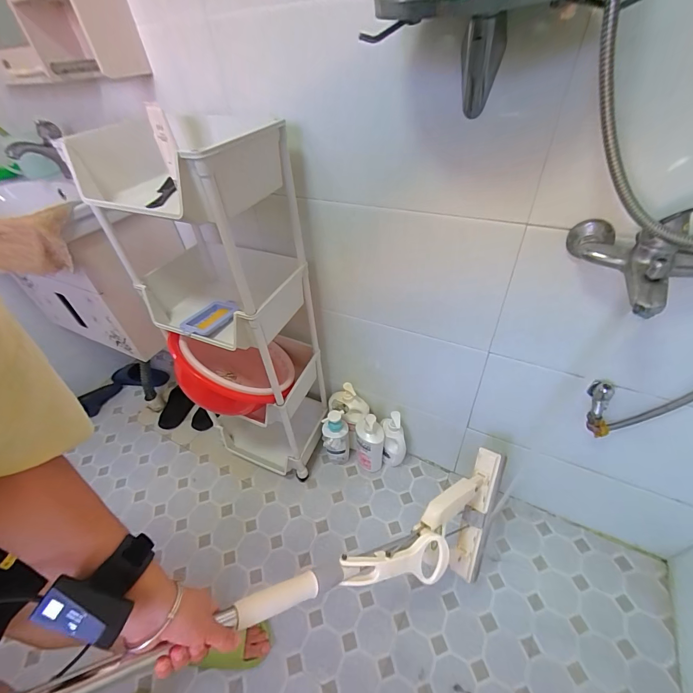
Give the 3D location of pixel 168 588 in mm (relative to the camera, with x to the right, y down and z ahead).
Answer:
(-181, 247, 344)

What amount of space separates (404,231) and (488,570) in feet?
3.022

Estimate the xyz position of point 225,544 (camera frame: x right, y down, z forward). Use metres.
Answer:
(-0.354, 0.578, 0.984)

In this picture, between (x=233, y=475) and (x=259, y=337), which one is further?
(x=233, y=475)

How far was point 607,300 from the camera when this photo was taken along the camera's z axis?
1.864 ft

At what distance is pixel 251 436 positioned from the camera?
3.875 ft

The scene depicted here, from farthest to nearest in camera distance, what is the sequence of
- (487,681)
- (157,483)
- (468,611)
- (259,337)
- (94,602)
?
(157,483) → (468,611) → (487,681) → (259,337) → (94,602)

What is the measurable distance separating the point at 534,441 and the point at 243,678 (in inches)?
35.40

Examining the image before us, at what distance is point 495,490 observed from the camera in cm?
78.5

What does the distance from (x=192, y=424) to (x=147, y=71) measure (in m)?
1.045

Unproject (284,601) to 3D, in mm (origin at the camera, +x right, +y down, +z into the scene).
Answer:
(-79, 327, 432)

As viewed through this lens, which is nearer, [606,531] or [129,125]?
[129,125]

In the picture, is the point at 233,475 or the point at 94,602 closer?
the point at 94,602

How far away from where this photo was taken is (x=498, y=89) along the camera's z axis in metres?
0.498

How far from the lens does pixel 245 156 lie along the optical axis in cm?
53.7

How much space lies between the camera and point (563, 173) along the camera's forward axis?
0.493 metres

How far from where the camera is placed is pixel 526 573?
3.006 feet

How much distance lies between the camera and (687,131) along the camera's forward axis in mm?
485

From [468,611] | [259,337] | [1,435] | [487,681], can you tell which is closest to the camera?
[1,435]

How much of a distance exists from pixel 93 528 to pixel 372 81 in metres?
0.629

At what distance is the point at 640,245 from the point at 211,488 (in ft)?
4.004

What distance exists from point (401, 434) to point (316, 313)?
0.453 metres

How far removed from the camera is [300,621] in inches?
33.55
